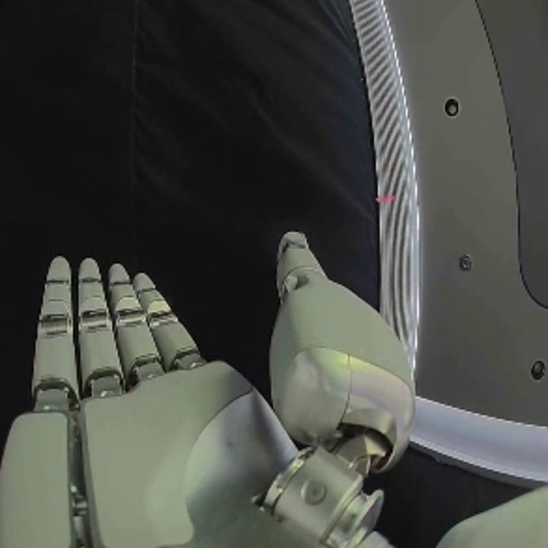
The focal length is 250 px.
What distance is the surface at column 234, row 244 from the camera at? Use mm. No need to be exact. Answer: 726mm
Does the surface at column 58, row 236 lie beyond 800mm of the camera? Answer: no
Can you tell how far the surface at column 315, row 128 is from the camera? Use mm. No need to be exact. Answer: 968mm
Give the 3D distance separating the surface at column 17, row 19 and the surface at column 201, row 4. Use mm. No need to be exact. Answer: 587mm
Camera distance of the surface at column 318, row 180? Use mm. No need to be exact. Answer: 977mm
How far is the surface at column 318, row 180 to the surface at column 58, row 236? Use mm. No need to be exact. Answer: 891mm
